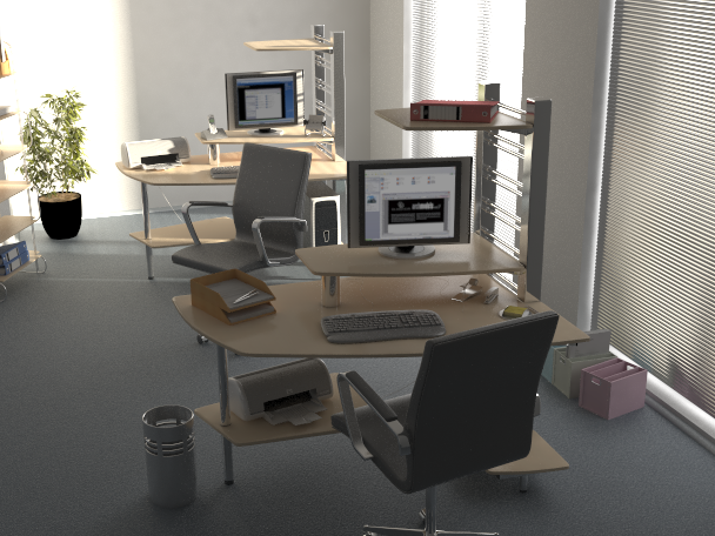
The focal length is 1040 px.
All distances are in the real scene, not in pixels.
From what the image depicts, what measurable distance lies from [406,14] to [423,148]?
3.28 ft

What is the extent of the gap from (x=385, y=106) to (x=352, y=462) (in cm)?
446

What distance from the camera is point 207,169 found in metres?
6.74

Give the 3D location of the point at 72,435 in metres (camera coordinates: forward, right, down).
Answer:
(4.81, -1.34, 0.79)

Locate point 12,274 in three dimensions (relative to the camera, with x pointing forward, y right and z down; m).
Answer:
(6.62, -2.24, 0.04)

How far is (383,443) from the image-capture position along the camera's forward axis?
3.64m

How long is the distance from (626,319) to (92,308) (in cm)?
317

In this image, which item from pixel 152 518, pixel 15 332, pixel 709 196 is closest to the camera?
pixel 152 518

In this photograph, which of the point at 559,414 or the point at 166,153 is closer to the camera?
the point at 559,414

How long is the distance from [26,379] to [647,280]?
321 cm

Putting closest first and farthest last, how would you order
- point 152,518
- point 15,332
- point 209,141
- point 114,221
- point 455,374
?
point 455,374
point 152,518
point 15,332
point 209,141
point 114,221

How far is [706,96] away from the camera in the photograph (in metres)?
4.63

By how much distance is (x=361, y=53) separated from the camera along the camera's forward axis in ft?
28.5

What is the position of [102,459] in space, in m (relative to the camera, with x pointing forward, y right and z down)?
(4.59, -1.14, 0.86)

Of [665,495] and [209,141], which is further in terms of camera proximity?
[209,141]

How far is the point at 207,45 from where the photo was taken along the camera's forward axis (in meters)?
8.28

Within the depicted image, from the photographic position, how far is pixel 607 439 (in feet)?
15.7

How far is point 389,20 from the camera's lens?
8.17m

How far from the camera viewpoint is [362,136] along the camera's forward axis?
8.91 m

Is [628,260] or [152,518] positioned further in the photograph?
[628,260]

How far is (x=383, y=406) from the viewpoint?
3442 mm

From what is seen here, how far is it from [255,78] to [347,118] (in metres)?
2.06

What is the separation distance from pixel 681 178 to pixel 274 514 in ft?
7.79
